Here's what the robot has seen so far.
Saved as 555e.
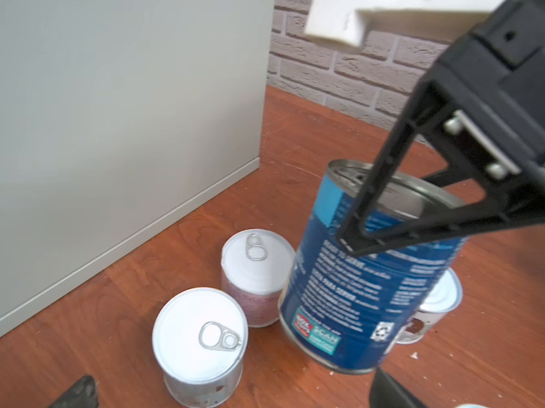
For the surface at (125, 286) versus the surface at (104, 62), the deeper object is the surface at (125, 286).
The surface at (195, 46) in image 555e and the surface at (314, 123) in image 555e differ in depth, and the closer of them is the surface at (195, 46) in image 555e.
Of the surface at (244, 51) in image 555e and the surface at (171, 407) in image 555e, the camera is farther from the surface at (244, 51) in image 555e.
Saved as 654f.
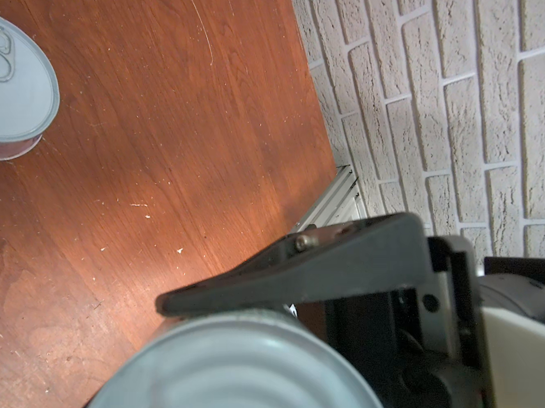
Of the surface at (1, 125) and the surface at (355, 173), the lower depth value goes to the surface at (1, 125).
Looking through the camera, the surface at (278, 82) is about 19.6 inches away.
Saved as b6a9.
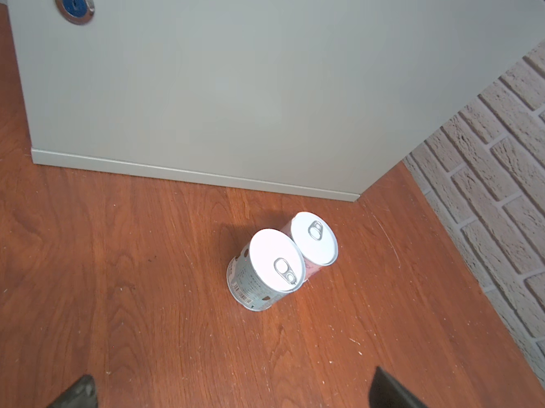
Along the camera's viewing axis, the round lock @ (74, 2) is 7.7 inches out.
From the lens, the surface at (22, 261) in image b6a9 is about 9.0 inches away.
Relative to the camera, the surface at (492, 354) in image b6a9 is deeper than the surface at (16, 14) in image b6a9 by 14.3 inches.
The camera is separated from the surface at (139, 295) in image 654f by 10.9 inches.
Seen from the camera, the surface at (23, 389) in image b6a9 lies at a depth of 7.2 inches.
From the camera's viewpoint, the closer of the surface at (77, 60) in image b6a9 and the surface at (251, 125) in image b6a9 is the surface at (77, 60) in image b6a9.
